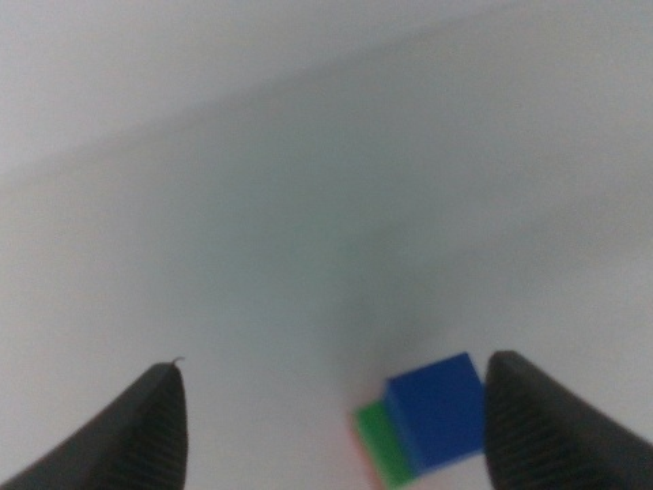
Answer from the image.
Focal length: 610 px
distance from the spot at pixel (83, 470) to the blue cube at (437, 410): 27.6 centimetres
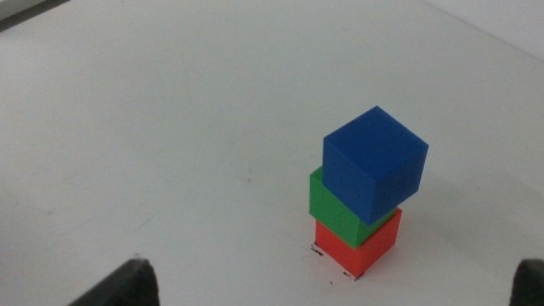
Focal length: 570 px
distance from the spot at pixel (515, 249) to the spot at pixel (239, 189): 25.1 centimetres
